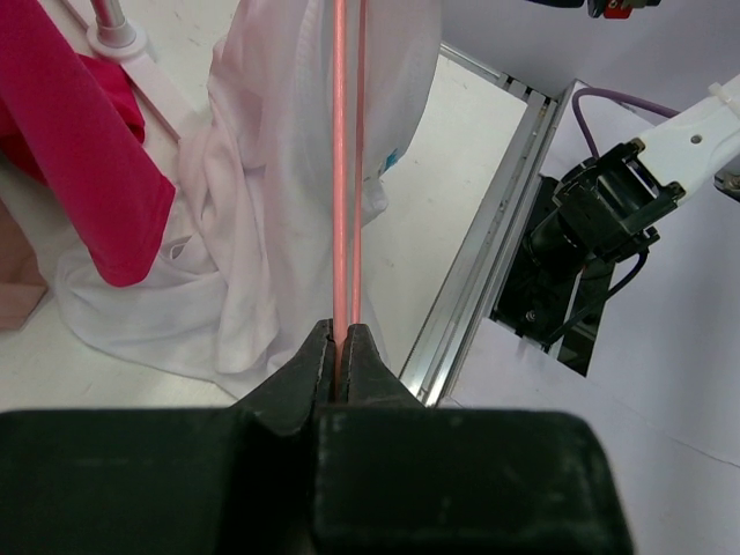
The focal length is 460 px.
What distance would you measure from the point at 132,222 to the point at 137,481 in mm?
250

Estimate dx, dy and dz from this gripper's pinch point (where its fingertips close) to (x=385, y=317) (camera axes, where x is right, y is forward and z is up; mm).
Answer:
(28, 273, -16)

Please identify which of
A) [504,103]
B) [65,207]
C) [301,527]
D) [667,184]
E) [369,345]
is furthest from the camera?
[504,103]

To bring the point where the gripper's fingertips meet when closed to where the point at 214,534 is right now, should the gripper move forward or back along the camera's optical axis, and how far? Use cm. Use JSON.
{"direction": "back", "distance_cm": 11.5}

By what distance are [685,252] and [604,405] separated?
0.243 m

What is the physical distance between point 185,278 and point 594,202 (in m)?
0.340

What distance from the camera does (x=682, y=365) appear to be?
1.577 ft

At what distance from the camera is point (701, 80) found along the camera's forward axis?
0.550 m

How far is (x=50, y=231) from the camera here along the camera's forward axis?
1.257 feet

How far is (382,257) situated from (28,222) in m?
0.312

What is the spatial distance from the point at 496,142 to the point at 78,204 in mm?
463

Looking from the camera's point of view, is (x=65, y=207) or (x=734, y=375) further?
(x=734, y=375)

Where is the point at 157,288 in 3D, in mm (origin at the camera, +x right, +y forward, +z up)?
(-172, 382, -6)

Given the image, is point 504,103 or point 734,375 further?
point 504,103

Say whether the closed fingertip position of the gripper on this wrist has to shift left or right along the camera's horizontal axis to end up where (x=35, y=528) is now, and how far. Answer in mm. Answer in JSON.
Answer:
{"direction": "left", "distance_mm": 16}

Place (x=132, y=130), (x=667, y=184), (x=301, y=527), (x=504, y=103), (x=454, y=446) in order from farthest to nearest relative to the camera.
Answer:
1. (x=504, y=103)
2. (x=132, y=130)
3. (x=667, y=184)
4. (x=301, y=527)
5. (x=454, y=446)

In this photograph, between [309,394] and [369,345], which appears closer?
[309,394]

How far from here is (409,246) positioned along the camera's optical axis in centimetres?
45.9

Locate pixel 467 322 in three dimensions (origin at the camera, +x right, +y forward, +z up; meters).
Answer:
(0.104, 0.444, -0.039)

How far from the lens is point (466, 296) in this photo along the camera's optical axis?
45.6 centimetres

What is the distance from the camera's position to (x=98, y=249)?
250mm

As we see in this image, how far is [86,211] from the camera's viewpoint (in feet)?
0.740

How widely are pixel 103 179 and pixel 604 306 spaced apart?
1.567 ft

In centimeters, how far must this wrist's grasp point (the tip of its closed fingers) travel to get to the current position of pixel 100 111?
15.6

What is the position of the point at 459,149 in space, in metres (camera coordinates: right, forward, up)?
(0.114, 0.528, 0.154)

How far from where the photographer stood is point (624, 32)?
0.540 meters

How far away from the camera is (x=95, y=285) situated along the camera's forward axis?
37.5 cm
